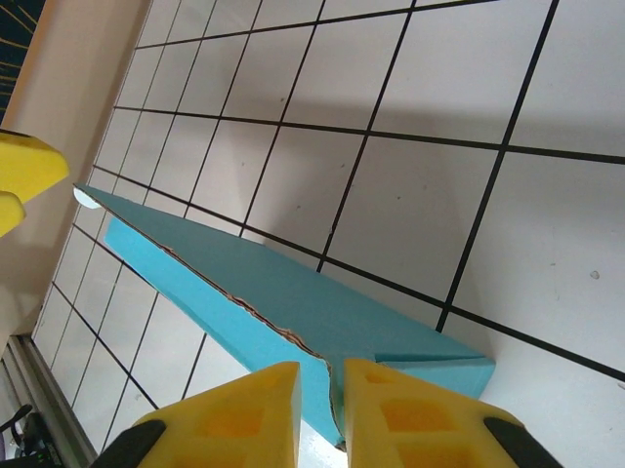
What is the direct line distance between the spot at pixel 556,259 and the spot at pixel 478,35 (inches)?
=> Just about 6.1 in.
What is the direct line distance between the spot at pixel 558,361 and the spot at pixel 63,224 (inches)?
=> Just about 30.3 in.
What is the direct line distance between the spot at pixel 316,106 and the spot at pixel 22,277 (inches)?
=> Just about 25.4 in.
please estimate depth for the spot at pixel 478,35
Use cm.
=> Its depth is about 25.2 cm.
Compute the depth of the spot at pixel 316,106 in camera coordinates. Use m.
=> Its depth is about 0.331 m.
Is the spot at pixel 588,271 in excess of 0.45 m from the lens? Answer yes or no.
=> No.
